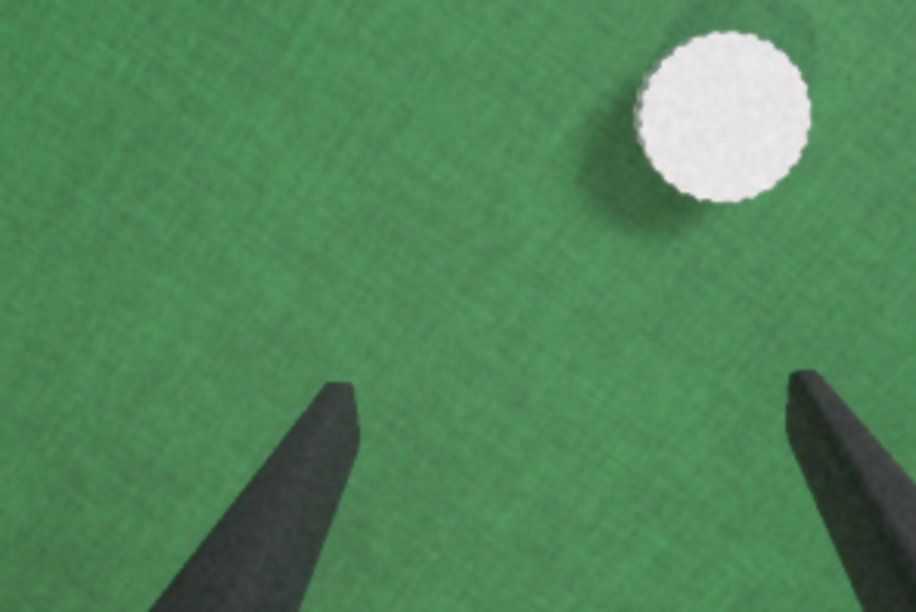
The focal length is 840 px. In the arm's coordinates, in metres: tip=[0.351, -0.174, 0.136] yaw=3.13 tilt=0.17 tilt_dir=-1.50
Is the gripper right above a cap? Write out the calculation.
Cap: at (721, 116)
Going straight down, the gripper lands at: (573, 228)
Error right in the picture ≈ 0.039 m
Error up in the picture ≈ 0.033 m
Picture right, in the arm's axes = (cos(yaw), sin(yaw)) = (cos(3.13), sin(3.13)) = (-1.000, 0.012)
Picture up, in the arm's axes = (-sin(yaw), cos(yaw)) = (-0.012, -1.000)
Move = error right × picture right + error up × picture up = 0.039 × (-1.000, 0.012) + 0.033 × (-0.012, -1.000) = (-0.039, -0.033) m
Target = tip + move = (0.351, -0.174) + (-0.039, -0.033) = (0.312, -0.207) m
Distance to move = √((-0.039)² + (-0.033)²) = 0.051 m
Lined up (within 0.02 m)? 0.051 ≥ 0.02, so no
